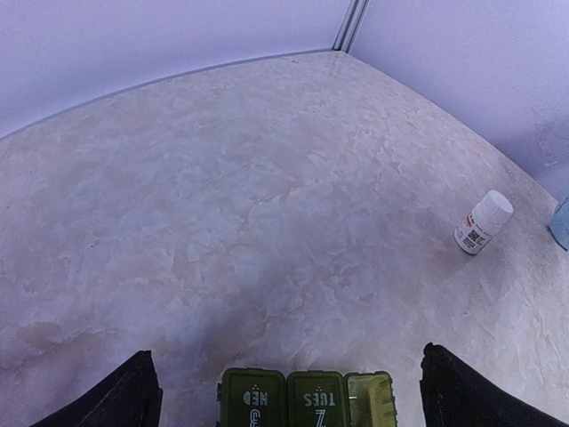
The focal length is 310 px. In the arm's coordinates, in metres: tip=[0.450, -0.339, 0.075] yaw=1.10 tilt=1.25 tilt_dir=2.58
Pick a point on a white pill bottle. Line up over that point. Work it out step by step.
White pill bottle: pixel (492, 213)
Where the gripper would land: (265, 393)
Error right in the image ≈ 0.189 m
Error up in the image ≈ 0.131 m
Image right, in the arm's axes = (cos(yaw), sin(yaw)) = (cos(1.10), sin(1.10)) = (0.454, 0.891)
Image up, in the arm's axes = (-sin(yaw), cos(yaw)) = (-0.891, 0.454)
Move = error right × image right + error up × image up = 0.189 × (0.454, 0.891) + 0.131 × (-0.891, 0.454) = (-0.031, 0.228) m
New position = tip + move = (0.450, -0.339) + (-0.031, 0.228) = (0.419, -0.111) m
Length of the move = √((-0.031)² + 0.228²) = 0.230 m
Lined up before the move (within 0.02 m)? 0.230 ≥ 0.02, so no
